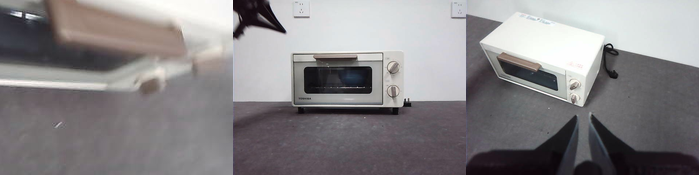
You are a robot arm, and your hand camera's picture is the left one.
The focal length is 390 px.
Q1. how far away is point x=229, y=108 from the handle @ x=113, y=28
(Unit: inches)
A1. about 23.1 in

Q2. How far is point x=229, y=108 from where the picture was taken, in inches?
A2. about 31.1 in

Q3. How far do you reckon point x=87, y=132 is from point x=202, y=34, in inches?
A3. about 7.7 in

Q4. Depth reading at the handle @ x=113, y=28, in inches?
A4. about 10.0 in

Q5. I'm trying to tell which is farther from the camera, point x=172, y=105 or point x=87, y=132.
A5. point x=172, y=105

